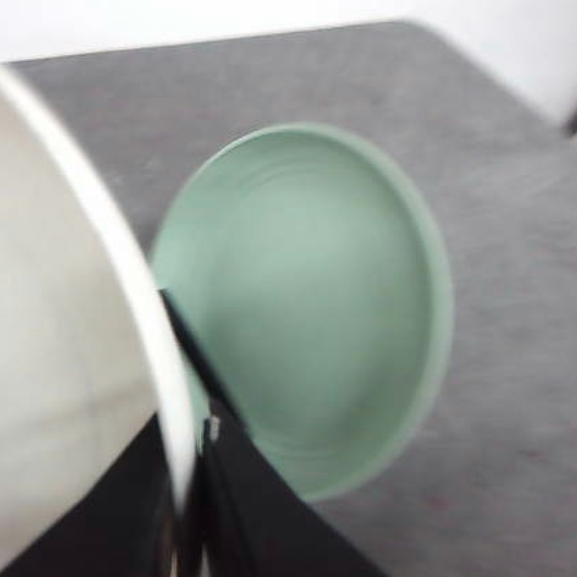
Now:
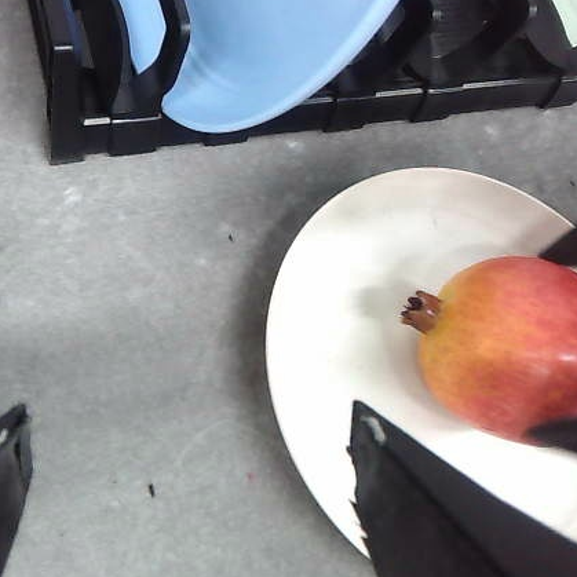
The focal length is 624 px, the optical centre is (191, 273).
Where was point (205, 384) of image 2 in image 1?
out of view
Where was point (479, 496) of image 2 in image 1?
on the gripper
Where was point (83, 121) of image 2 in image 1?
out of view
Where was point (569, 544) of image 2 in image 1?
on the gripper
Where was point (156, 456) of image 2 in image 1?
out of view
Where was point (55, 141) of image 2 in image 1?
out of view
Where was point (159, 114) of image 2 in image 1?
out of view
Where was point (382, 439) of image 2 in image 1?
on the gripper
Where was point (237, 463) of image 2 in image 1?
out of view
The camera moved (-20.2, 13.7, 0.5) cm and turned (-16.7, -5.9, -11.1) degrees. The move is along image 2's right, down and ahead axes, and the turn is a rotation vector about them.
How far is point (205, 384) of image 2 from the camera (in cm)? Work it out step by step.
Same point in image 1: out of view, so can't triangulate
Depth ≈ 28.5 cm
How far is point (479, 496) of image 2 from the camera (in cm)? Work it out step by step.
Same point in image 1: it moves with the camera, so can't triangulate
Depth ≈ 9.1 cm
